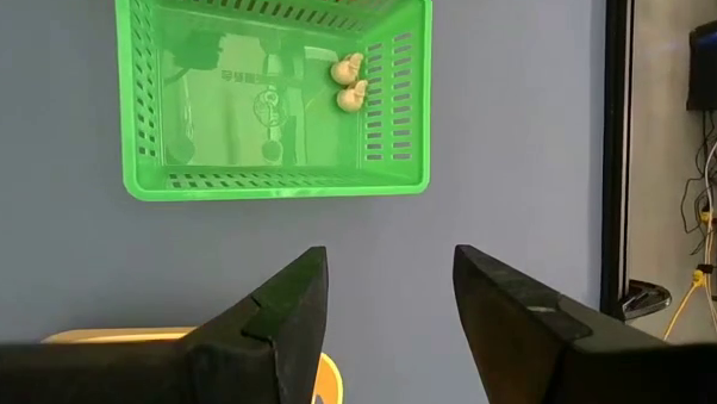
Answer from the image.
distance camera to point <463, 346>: 32.0 centimetres.
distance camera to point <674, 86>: 222.5 centimetres.
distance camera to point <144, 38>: 17.5 centimetres.
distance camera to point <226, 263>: 22.5 centimetres.
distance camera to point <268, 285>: 7.9 centimetres.
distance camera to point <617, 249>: 40.0 centimetres.
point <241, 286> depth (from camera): 22.9 centimetres.
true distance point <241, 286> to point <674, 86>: 282.7 centimetres.
